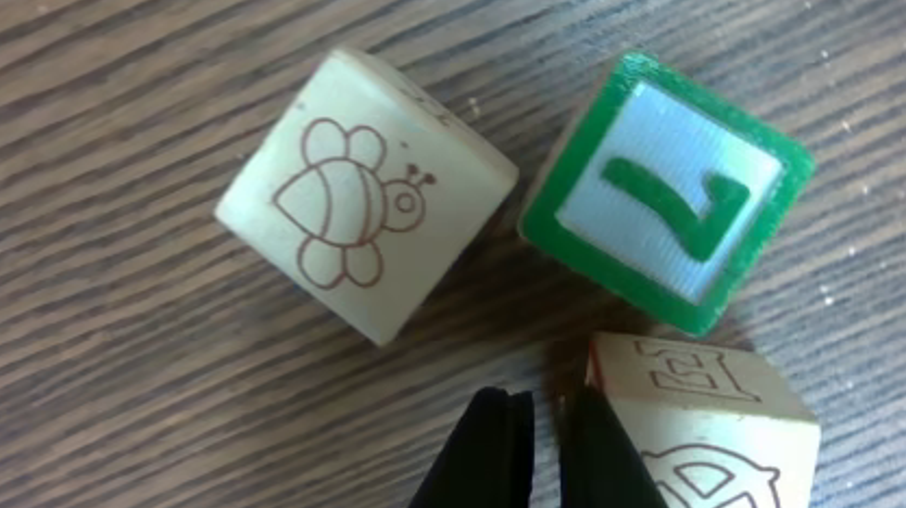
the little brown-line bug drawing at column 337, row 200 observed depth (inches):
3.7
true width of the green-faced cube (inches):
1.2
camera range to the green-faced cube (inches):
3.7
